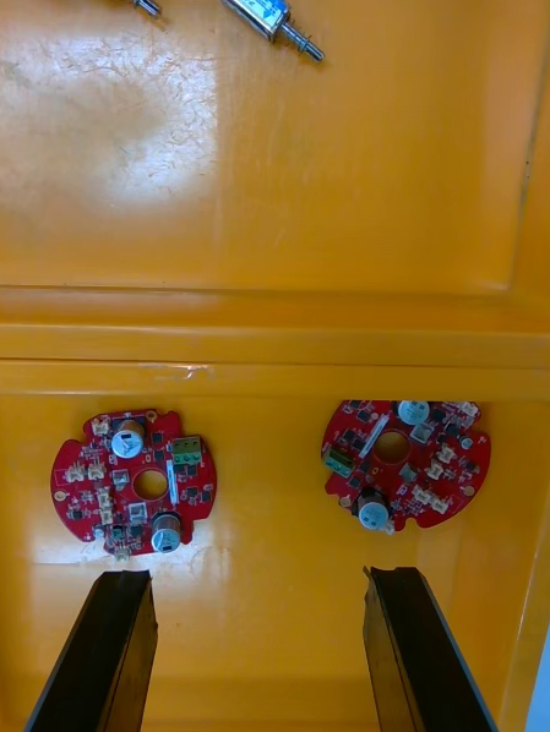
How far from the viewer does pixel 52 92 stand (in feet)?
0.719

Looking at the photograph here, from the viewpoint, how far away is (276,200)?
23.7cm

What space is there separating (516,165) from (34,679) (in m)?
0.427

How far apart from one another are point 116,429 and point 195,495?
60mm

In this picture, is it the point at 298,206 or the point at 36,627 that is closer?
the point at 298,206

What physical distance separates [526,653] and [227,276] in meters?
0.242

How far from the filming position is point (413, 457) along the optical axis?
270mm

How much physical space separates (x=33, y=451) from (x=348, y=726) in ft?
0.944

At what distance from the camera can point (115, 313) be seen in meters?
0.207

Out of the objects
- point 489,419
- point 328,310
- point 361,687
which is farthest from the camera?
point 361,687

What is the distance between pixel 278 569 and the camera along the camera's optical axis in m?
0.301

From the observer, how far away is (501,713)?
25.5 cm

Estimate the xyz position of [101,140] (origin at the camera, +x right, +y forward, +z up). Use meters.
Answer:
(-0.084, 0.226, 0.109)

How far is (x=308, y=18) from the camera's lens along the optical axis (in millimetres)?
214

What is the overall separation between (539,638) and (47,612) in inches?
11.26

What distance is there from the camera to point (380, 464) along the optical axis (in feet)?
0.895

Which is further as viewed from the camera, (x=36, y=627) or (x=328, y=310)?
(x=36, y=627)

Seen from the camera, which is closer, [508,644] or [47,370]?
[47,370]

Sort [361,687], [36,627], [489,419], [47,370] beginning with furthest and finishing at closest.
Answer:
[361,687]
[36,627]
[489,419]
[47,370]

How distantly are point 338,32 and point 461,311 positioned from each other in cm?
13.9

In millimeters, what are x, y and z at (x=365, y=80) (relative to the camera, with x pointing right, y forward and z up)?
(42, 222, 134)

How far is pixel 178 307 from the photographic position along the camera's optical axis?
21.9 cm

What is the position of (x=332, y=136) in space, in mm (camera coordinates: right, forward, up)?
(28, 229, 110)
